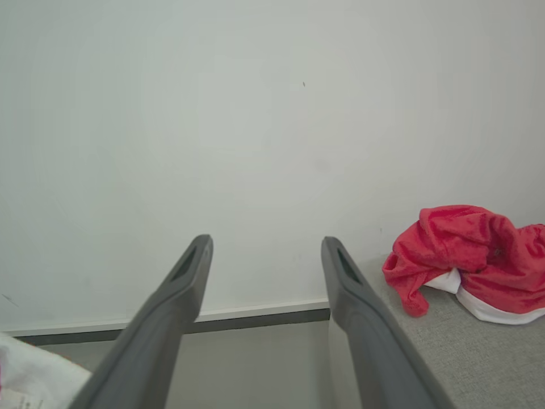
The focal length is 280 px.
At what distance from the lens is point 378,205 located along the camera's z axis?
0.651m

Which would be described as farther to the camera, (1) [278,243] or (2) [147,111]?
(1) [278,243]

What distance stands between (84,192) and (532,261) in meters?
0.785

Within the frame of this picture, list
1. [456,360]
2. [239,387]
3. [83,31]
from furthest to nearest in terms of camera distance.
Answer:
[239,387] → [83,31] → [456,360]

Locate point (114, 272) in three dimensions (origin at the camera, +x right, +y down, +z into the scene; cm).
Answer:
(-42.2, 18.2, 71.4)

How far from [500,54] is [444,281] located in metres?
0.516

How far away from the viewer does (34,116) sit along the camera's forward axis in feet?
1.896

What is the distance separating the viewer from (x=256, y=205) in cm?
65.0

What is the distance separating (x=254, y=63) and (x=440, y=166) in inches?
17.77

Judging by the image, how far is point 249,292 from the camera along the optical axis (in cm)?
73.8

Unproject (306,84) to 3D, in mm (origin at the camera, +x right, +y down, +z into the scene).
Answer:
(66, -235, 562)

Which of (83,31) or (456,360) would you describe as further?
(83,31)

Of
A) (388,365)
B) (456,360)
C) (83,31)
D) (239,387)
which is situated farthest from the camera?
(239,387)

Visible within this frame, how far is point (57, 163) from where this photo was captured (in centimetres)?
61.3

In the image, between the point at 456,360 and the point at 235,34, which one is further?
the point at 235,34

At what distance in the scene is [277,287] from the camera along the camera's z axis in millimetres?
732

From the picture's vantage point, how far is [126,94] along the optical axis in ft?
1.857

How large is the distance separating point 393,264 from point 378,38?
434 mm

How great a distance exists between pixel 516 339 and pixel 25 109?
87.7cm

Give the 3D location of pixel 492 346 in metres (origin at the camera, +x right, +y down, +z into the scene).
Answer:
(0.200, 0.129, 0.236)

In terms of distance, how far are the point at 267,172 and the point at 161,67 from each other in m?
0.291

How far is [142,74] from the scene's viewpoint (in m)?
0.554

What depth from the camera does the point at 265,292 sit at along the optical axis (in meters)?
0.738
